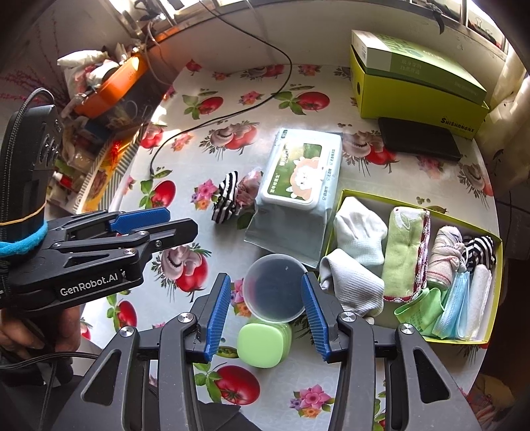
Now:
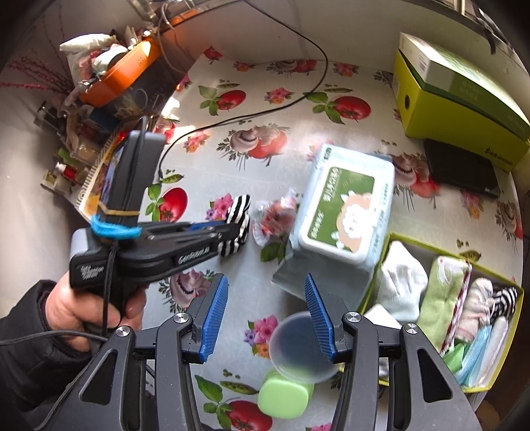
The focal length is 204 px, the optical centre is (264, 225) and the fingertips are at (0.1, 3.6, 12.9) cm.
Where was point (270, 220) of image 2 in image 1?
[242, 193]
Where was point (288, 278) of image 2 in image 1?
[257, 234]
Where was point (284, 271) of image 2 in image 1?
[253, 228]
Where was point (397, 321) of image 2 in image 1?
[361, 264]
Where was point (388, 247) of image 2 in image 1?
[342, 201]
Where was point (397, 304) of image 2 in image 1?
[357, 248]
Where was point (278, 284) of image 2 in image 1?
[249, 241]
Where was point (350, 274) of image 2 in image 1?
[306, 220]
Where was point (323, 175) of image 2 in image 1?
[279, 149]
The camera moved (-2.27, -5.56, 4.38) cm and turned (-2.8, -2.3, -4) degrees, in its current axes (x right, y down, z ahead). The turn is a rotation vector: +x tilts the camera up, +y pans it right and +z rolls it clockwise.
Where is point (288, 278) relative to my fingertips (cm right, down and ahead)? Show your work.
Match in image 1: (257, 234)
Lens distortion: small
Corrected for the turn = (257, 234) rotated by (2.8, 2.3, 4) degrees = (265, 224)
Parallax in y = 224 - 278 = -54 px
Pixels from centre = 224 - 225 = -1 px
Depth = (focal length * move down - pixels from centre * move ahead) / parallax = (204 * (-5.56) - (-1) * 4.38) / (-54) = (-1134.24 - (-4.38)) / (-54) = -1129.86 / (-54) = 20.9 cm
Right of the camera ~ 2.5 cm
Down from the camera ~ 5.6 cm
From the fingertips = (right, down, depth) - fingertips = (2.5, 5.6, 20.9) - (0.1, 3.6, 12.9) = (2.4, 2.0, 8.0) cm
Between the fingers? no
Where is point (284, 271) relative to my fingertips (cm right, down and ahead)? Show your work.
Match in image 1: (253, 228)
Lens distortion: small
Corrected for the turn = (253, 228) rotated by (2.8, 2.3, 4) degrees = (261, 218)
Parallax in y = 218 - 271 = -53 px
Pixels from centre = 218 - 225 = -7 px
Depth = (focal length * move down - pixels from centre * move ahead) / parallax = (204 * (-5.56) - (-7) * 4.38) / (-53) = (-1134.24 - (-30.66)) / (-53) = -1103.58 / (-53) = 20.8 cm
Right of the camera = (x - centre x) * depth / focal length = (284 - 264) * 20.8 / 204 = 2.0 cm
Down from the camera = (y - centre y) * depth / focal length = (271 - 225) * 20.8 / 204 = 4.7 cm
From the fingertips = (right, down, depth) - fingertips = (2.0, 4.7, 20.8) - (0.1, 3.6, 12.9) = (1.9, 1.1, 7.9) cm
Between the fingers? no
